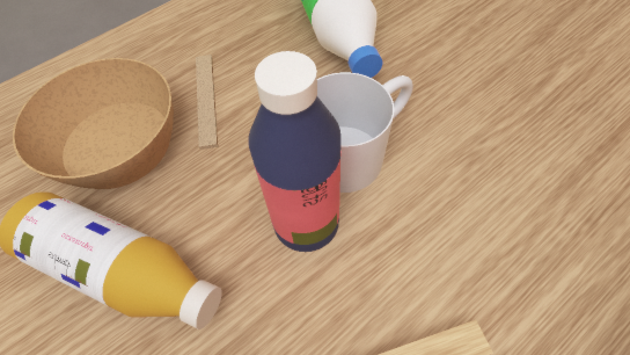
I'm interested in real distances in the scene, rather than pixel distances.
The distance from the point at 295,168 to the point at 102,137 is 25.8 cm.
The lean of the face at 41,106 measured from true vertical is 15°.
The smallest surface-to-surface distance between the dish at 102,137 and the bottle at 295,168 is 10.7 cm.
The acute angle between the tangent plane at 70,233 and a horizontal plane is 4°.
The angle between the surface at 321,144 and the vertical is 24°.
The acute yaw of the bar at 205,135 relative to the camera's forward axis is 6°.
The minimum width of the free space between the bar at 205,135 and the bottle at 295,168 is 8.8 cm.
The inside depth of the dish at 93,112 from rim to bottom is 4.3 cm.
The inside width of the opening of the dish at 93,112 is 13.1 cm.
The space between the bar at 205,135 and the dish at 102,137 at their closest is 2.3 cm.
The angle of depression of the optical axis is 58°.
